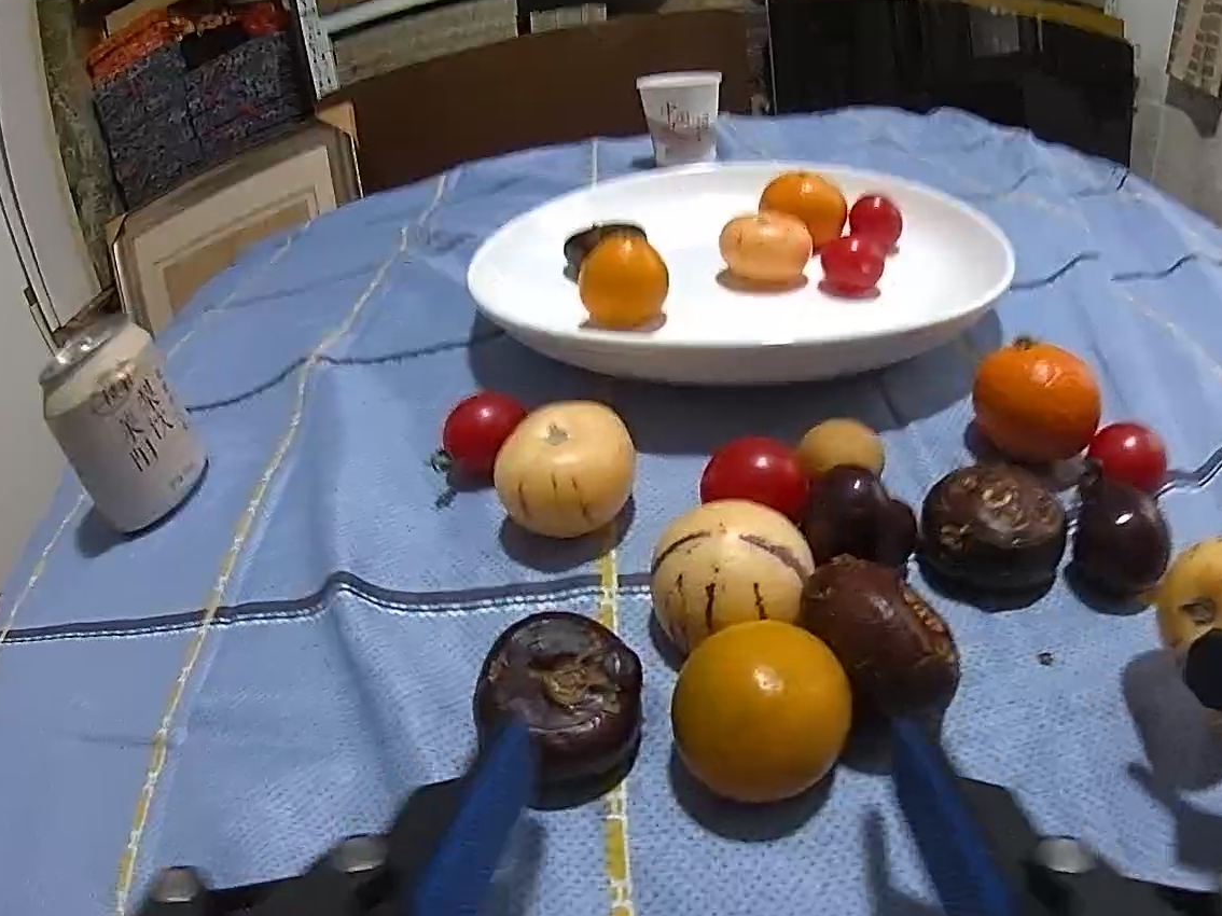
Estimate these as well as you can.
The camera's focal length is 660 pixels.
- If this photo were converted to a disparity image with closer points shown lighter, which would be lighter, the smooth yellow-orange fruit near (759,710) or the paper cup?
- the smooth yellow-orange fruit
- To swap the places of the smooth yellow-orange fruit near (759,710) and the wrinkled dark purple fruit near (558,695), which way in the image must the wrinkled dark purple fruit near (558,695) move, left or right?
- right
